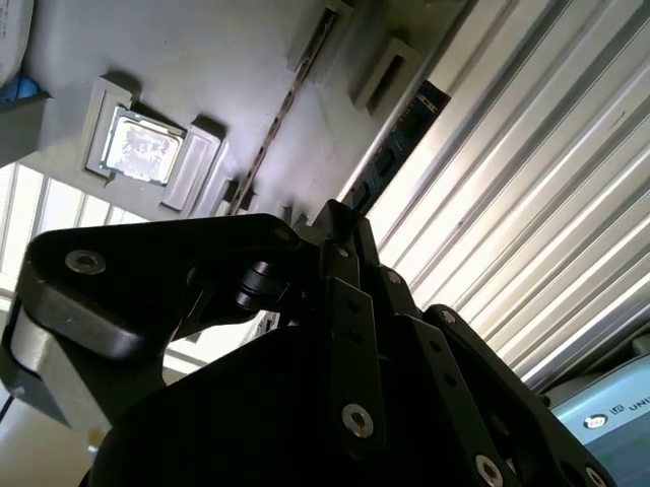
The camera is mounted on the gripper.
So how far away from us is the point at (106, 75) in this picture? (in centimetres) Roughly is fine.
About 20 cm.
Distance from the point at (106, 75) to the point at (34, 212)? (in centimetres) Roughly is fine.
Roughly 11 cm.
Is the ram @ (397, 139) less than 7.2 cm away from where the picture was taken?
no
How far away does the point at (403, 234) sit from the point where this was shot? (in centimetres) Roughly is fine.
The point at (403, 234) sits about 26 cm away.
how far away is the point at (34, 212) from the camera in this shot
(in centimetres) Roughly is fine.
Roughly 25 cm.
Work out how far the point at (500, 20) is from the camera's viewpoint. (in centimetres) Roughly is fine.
19 cm.
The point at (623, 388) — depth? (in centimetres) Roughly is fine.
Close to 28 cm.
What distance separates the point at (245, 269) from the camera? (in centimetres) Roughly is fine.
That's 10 cm.
